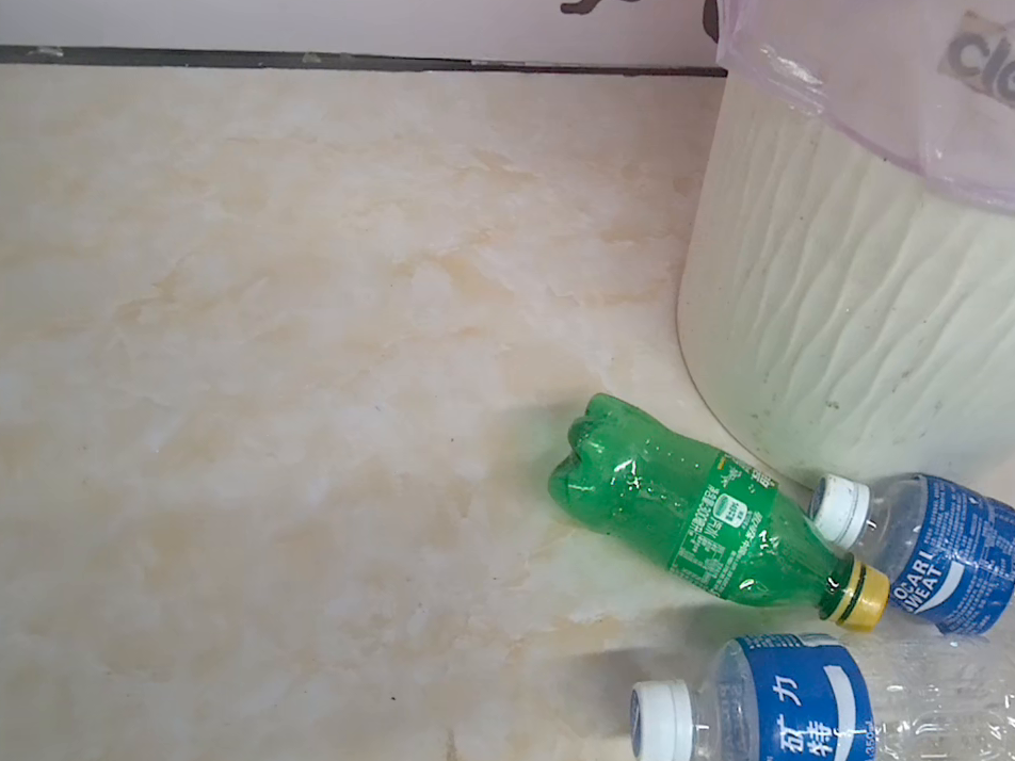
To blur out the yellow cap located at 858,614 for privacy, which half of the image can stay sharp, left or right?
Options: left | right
left
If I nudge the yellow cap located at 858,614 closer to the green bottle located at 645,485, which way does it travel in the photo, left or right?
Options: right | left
left
